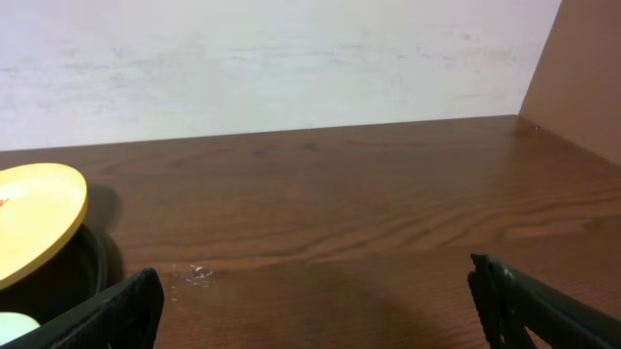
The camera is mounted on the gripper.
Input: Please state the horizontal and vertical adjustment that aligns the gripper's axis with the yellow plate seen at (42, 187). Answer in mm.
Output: left: 332, then down: 106
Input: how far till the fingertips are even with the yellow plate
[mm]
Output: 271
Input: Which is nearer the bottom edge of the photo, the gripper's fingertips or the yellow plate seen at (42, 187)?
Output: the gripper's fingertips
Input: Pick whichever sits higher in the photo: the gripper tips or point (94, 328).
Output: the gripper tips
